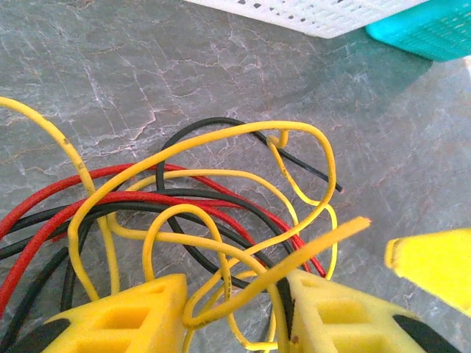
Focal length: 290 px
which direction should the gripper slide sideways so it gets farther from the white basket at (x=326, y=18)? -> left
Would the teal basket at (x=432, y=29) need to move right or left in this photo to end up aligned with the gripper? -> left
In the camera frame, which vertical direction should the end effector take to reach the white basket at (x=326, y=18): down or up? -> up
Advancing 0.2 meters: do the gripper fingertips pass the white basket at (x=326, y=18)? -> yes
